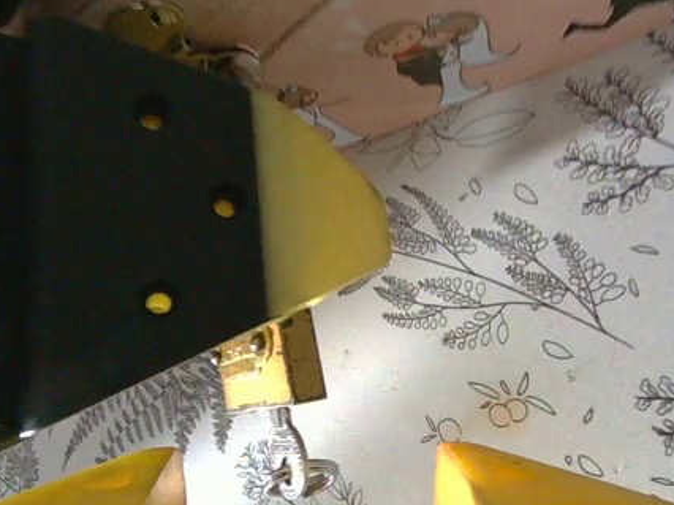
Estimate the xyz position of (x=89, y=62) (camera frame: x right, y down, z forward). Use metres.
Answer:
(-0.037, -0.028, 0.089)

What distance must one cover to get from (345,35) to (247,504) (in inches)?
5.02

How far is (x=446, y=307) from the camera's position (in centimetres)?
15.3

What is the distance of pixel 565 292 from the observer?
0.14 meters

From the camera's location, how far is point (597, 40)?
141 mm

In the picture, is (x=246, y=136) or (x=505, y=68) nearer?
(x=246, y=136)

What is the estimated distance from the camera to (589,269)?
0.443ft

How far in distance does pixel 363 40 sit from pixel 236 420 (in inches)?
4.49

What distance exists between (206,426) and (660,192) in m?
0.14

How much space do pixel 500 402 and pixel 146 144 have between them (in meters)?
0.10

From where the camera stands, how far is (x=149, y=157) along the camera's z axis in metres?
0.09

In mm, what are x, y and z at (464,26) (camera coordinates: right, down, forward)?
(28, -49, 134)

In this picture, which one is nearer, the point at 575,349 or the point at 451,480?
the point at 451,480

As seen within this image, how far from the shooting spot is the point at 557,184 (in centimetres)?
14.4

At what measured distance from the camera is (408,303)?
0.522 ft

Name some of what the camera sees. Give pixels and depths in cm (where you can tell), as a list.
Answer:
- thin grey key [295,453]
- small brass padlock [276,364]: 11.3 cm

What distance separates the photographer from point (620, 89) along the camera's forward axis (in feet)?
0.46

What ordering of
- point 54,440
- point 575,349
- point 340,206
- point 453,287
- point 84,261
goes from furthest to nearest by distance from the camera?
point 54,440
point 453,287
point 575,349
point 340,206
point 84,261
